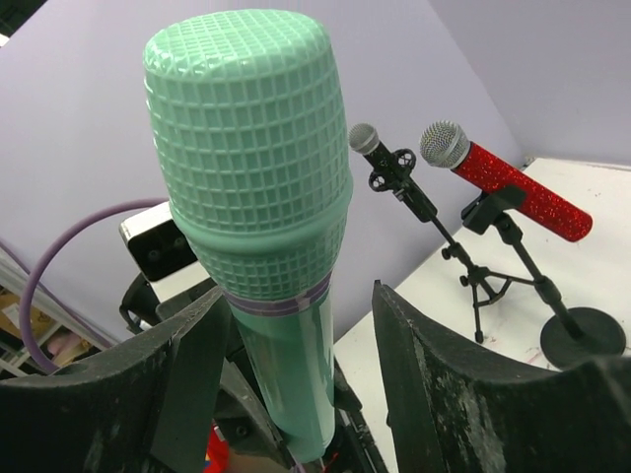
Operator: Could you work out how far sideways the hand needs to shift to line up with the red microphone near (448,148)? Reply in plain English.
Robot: Relative to the jaws, the side-to-side position of the red microphone near (448,148) is 14.8 centimetres to the right.
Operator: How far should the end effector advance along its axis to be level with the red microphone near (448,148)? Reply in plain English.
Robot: Counting only the direction the gripper points, the red microphone near (448,148) is ahead of the jaw tips by 26.1 centimetres.
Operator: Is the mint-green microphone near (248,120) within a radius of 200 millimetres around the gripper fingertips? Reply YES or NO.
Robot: YES
